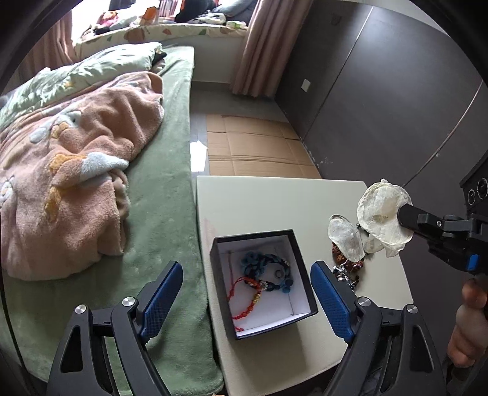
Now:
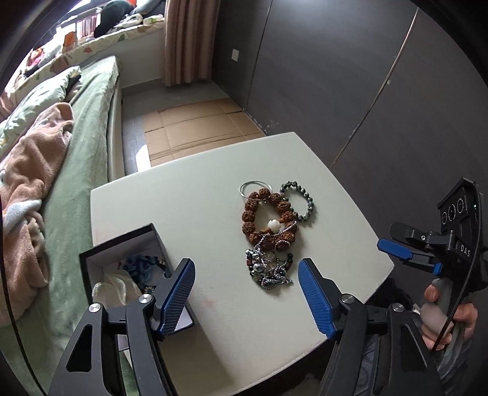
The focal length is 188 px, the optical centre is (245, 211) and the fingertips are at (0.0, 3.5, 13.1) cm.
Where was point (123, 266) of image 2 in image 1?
[241, 258]
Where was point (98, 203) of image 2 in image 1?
[205, 191]
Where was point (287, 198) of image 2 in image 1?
[359, 234]
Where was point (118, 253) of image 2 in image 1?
[238, 246]
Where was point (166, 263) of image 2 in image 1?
[291, 263]
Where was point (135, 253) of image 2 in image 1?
[253, 249]
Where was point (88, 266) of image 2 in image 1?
[219, 251]
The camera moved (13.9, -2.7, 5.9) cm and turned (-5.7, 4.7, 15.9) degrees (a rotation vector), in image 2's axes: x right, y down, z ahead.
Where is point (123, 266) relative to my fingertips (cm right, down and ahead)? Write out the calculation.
Match in image 1: (241, 258)
Lens distortion: too large to triangulate
Depth by eye: about 19.0 cm
Right of the camera: about -15.2 cm
Down from the camera: about 6.7 cm
From the fingertips = (right, down, depth) - fingertips = (-15.2, 6.7, 19.0) - (0.0, 3.5, 13.1) = (-15.2, 3.2, 5.9) cm
Between the fingers? no
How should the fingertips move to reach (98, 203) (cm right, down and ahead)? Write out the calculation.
Match in image 1: (205, 191)
Lens distortion: too large to triangulate
Depth by eye: about 23.4 cm
Right of the camera: about -23.7 cm
Down from the camera: about -1.4 cm
From the fingertips = (right, down, depth) - fingertips = (-23.7, -1.4, 23.4) - (0.0, 3.5, 13.1) = (-23.7, -4.9, 10.3) cm
Between the fingers? no
